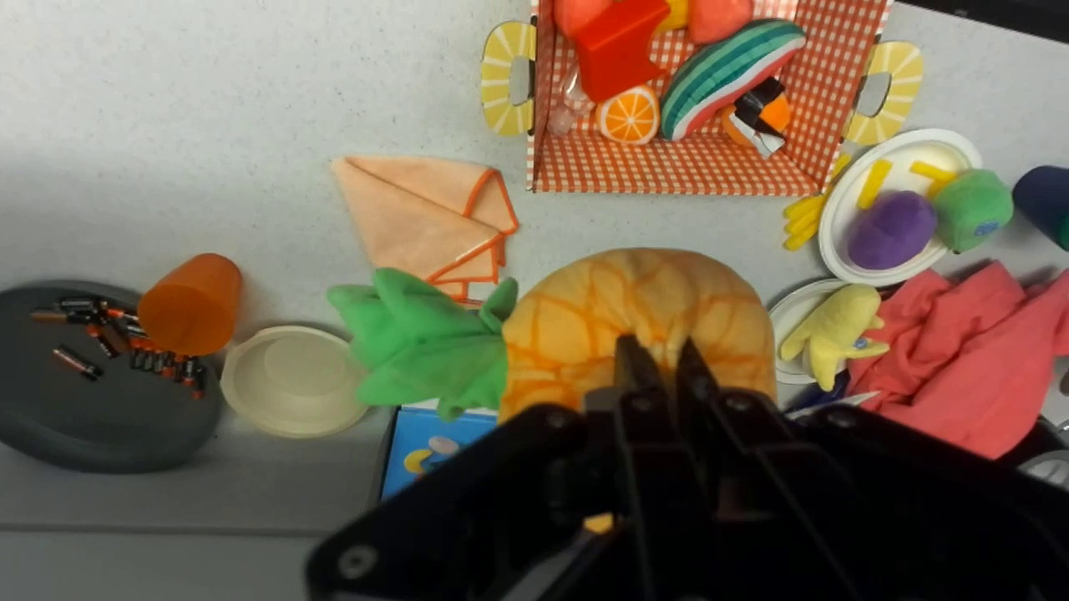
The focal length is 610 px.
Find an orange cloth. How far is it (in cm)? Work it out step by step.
Pixel: (432, 214)
Edges: (350, 212), (505, 237)
Size in pixels = sqrt((505 - 350)^2 + (237 - 212)^2) = 157 px
Physical size ≈ 14.6 cm
Distance = focal length * physical size / size in pixels = 610 * 14.6 / 157 = 56.7 cm
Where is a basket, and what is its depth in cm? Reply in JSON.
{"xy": [577, 164], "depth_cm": 51.9}
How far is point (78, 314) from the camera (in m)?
0.594
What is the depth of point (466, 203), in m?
0.575
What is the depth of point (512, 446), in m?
0.111
